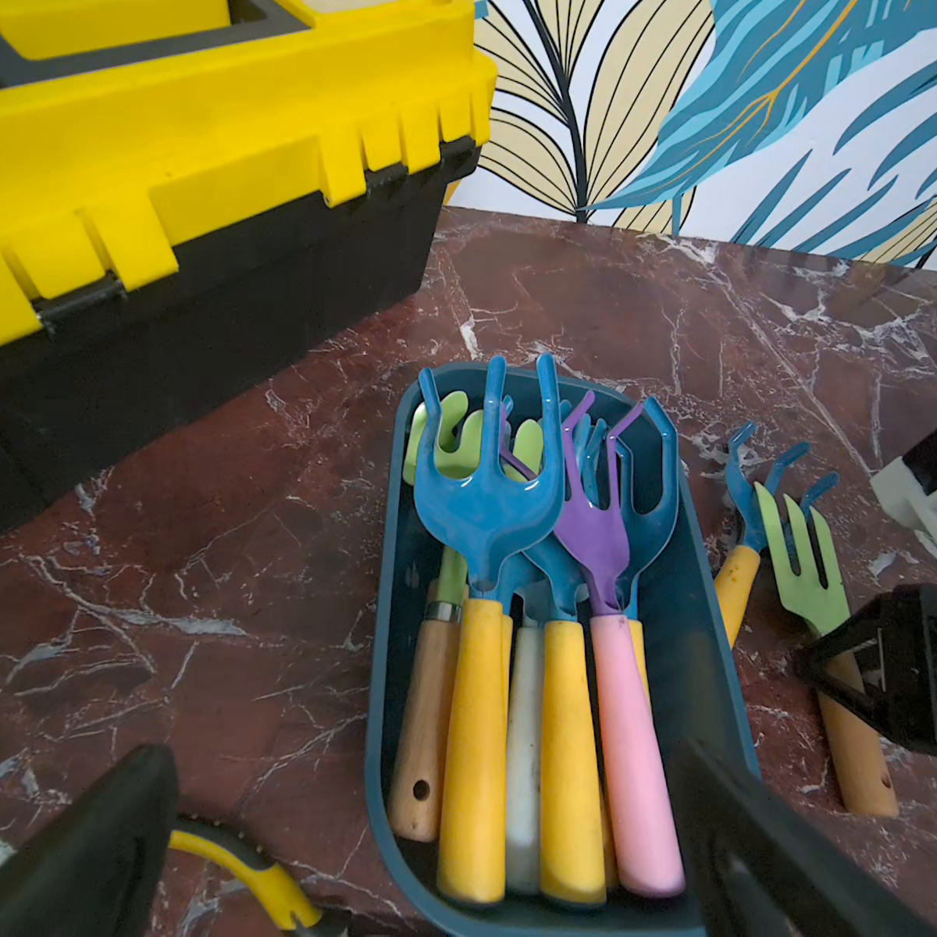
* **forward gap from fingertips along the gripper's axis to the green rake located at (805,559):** 216 mm.
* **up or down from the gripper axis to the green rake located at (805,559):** Down.
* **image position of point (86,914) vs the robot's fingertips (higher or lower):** Lower.
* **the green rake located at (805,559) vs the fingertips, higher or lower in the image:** Higher.
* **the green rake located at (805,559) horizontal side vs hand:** Right.
